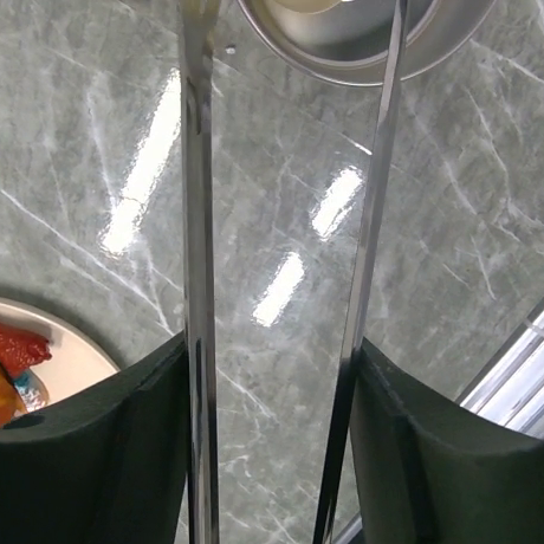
Question: Sideways adjustment for the plate located at (x=77, y=364) in cm? Count left as positive.
Answer: 13.9

Question: Please estimate how far the plate located at (x=77, y=364) lies ahead of the gripper tips along its pointing axis. (Unit: cm)
Answer: 7.1

